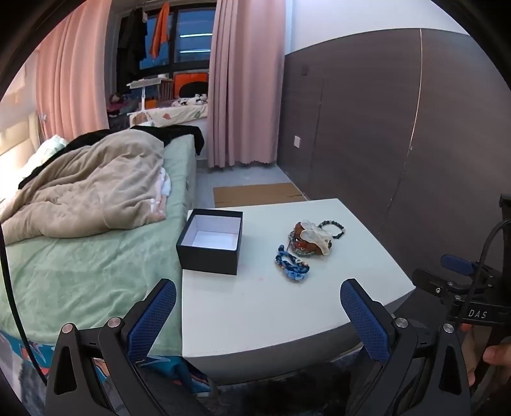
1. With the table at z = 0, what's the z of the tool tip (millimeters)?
About 172 mm
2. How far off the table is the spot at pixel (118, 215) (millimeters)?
About 55 mm
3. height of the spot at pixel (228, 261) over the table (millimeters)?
About 37 mm
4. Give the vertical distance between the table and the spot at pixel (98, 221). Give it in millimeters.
About 57 mm
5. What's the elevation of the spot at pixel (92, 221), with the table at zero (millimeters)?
About 58 mm
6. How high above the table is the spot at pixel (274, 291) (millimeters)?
About 0 mm
